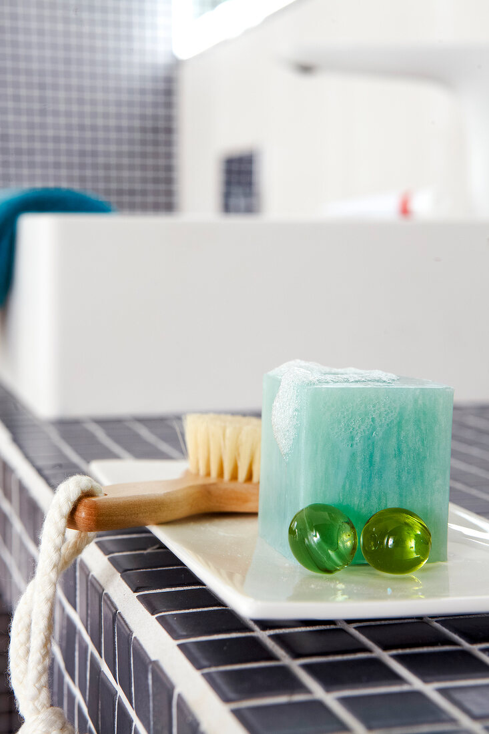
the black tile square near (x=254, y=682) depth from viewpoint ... 375 millimeters.
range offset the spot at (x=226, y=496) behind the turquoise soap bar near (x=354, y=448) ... 67 millimeters.
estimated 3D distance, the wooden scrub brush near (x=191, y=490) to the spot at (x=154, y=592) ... 54 millimeters.
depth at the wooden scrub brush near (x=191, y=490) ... 489 millimeters.
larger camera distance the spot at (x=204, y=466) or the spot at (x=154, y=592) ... The spot at (x=204, y=466).
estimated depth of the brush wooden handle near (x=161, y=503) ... 472 millimeters.
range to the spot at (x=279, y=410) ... 449 millimeters.
